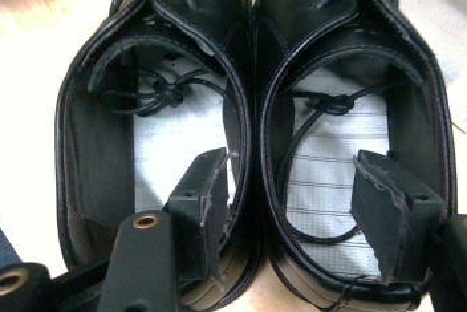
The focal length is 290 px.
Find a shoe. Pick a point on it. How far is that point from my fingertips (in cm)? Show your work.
Where the fingertips would meet: at (285, 175), depth ≈ 11.2 cm
Shoe: at (341, 82), depth ≈ 19.3 cm
Ahead = object depth - fingertip depth = 19.3 - 11.2 = 8.1 cm
Right of the fingertips ≈ 4.4 cm
Down from the fingertips ≈ -5.8 cm
Distance = √(ahead² + right² + down²) = √(8.1² + 4.4² + (-5.8)²) = 10.9 cm
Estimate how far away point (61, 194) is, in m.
0.114
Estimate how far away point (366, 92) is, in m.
0.182
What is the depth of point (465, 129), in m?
0.207
